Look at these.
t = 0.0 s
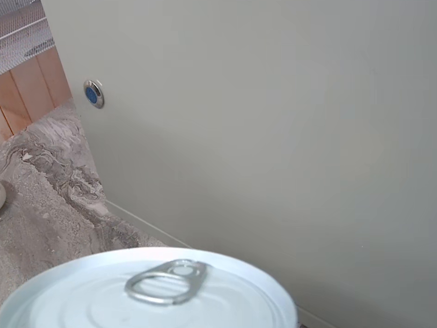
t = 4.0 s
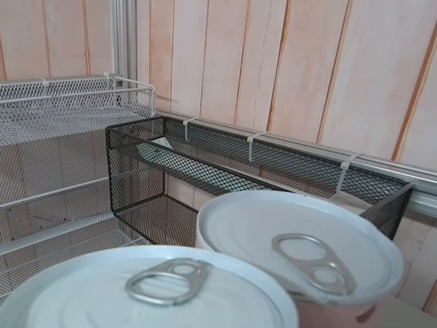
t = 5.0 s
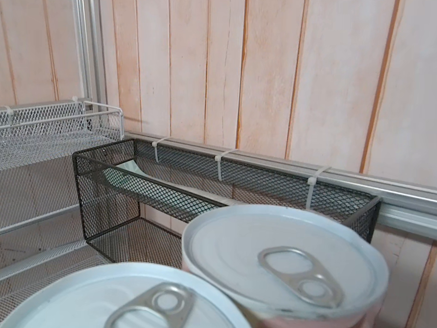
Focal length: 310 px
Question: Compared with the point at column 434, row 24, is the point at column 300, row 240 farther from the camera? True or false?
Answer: false

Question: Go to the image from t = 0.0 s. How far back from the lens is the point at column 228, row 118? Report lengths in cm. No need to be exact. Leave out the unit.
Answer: 22

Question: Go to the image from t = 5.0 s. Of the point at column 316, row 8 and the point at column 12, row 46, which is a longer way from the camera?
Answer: point at column 12, row 46

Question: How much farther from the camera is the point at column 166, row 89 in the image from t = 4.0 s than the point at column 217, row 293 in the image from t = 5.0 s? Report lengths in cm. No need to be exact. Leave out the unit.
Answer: 44

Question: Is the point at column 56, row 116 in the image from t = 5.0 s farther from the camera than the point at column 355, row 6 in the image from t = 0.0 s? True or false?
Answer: true

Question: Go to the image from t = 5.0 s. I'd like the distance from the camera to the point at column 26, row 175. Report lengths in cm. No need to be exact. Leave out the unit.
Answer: 47

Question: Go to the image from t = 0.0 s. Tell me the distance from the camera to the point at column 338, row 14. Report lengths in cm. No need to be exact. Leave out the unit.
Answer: 16

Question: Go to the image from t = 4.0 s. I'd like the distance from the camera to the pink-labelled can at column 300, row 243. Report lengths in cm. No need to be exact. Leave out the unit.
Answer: 13

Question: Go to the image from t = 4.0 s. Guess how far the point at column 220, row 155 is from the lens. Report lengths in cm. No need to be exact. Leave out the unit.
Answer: 44

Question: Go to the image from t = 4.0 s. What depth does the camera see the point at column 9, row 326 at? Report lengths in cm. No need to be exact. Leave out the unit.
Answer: 6

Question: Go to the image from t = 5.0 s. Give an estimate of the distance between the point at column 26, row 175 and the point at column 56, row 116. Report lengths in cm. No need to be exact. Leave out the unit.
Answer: 11

